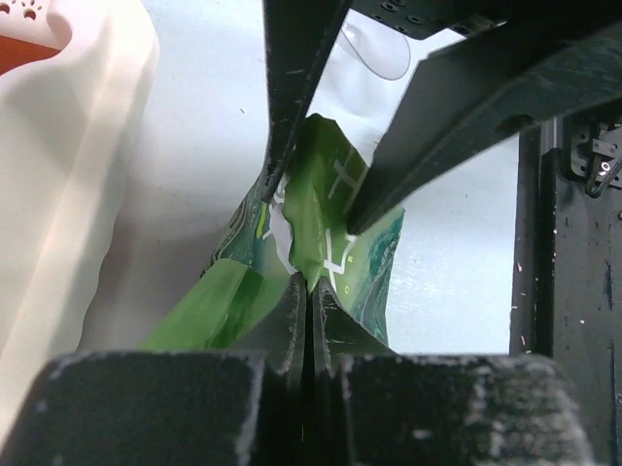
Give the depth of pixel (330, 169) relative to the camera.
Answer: Roughly 15.5cm
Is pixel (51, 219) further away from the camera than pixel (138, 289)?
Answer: No
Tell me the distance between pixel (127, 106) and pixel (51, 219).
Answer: Roughly 8.2cm
